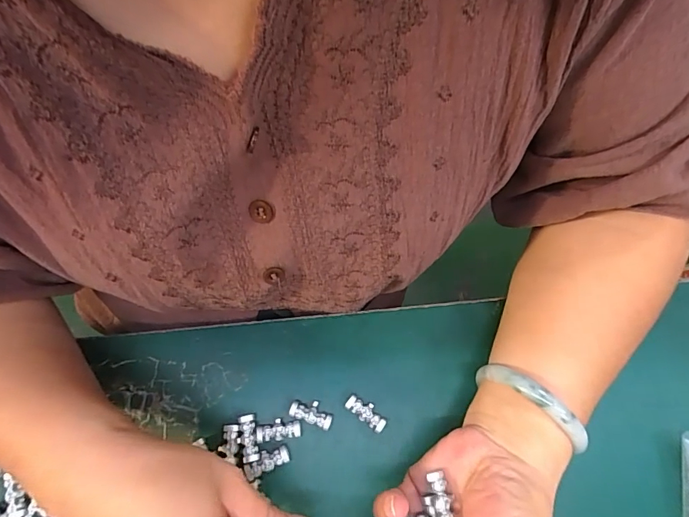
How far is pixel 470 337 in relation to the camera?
30.0 centimetres

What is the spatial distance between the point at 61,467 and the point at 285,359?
143 millimetres

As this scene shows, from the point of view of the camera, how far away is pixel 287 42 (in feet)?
0.549

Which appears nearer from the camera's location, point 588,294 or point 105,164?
point 105,164

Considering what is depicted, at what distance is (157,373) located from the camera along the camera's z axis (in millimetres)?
298

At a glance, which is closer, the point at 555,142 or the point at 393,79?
the point at 393,79

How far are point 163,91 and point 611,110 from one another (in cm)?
21.4

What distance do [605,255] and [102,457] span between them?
0.964 feet

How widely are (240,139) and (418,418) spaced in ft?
0.704

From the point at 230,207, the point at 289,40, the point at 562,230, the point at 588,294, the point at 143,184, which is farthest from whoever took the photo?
the point at 562,230

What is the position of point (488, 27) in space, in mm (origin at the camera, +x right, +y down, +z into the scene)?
(59, -95, 166)

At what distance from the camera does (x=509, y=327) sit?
264mm

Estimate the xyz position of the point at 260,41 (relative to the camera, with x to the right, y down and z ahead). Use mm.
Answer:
(-33, -85, 159)

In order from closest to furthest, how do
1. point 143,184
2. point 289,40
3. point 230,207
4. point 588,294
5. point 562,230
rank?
point 289,40, point 143,184, point 230,207, point 588,294, point 562,230

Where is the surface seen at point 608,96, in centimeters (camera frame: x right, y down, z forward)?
(12.8, -7.9, 19.6)

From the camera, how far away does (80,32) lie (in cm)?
15.1

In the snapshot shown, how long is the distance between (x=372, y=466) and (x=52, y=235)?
0.765 ft

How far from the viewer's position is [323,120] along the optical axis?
18.8cm

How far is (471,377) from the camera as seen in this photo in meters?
0.289

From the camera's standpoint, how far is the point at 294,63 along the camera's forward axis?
17.3 cm

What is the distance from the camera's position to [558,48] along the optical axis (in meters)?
0.171

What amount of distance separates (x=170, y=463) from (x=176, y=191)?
13.2 cm

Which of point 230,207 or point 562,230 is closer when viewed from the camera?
point 230,207
